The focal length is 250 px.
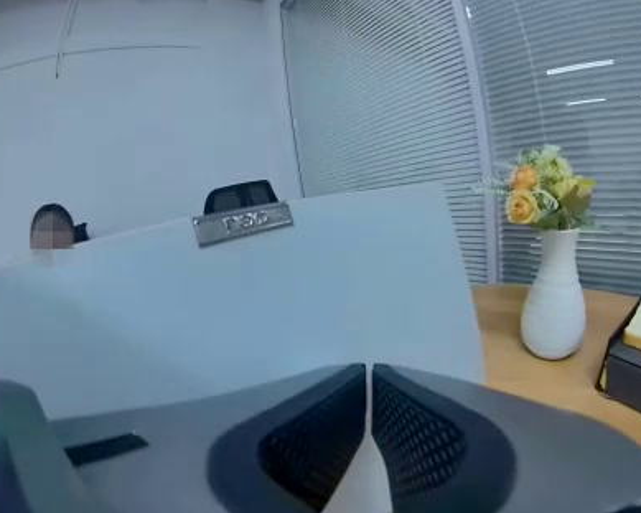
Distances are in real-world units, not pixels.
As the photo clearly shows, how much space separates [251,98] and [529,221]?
1667 mm

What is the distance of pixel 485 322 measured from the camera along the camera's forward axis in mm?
422

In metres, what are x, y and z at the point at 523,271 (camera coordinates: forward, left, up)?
(0.582, -0.593, -0.051)

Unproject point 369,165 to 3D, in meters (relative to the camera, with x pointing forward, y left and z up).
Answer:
(0.997, -0.201, 0.385)

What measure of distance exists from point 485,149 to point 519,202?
1.599 feet

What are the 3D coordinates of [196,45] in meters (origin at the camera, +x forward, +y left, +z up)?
(1.242, 0.844, 1.290)

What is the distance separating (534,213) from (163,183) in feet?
5.287

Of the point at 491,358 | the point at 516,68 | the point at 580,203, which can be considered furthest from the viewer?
the point at 516,68

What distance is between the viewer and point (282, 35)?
129.9cm

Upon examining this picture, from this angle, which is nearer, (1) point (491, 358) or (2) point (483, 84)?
(1) point (491, 358)

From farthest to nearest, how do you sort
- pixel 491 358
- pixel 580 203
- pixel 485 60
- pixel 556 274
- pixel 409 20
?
1. pixel 409 20
2. pixel 485 60
3. pixel 491 358
4. pixel 556 274
5. pixel 580 203

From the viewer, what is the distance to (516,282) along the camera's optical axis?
23.83 inches

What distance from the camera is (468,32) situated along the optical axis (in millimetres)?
490

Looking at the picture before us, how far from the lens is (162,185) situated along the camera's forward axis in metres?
1.305

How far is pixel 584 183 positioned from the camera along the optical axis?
0.686ft

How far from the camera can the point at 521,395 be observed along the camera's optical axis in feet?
0.773

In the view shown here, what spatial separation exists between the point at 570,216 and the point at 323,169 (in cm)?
117.5

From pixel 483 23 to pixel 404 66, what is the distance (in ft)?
1.034

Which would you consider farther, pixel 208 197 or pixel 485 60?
pixel 208 197

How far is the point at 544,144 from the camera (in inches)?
17.44

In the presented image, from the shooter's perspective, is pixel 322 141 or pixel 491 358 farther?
pixel 322 141

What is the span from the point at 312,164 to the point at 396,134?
0.613m

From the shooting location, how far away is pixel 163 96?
4.018 feet
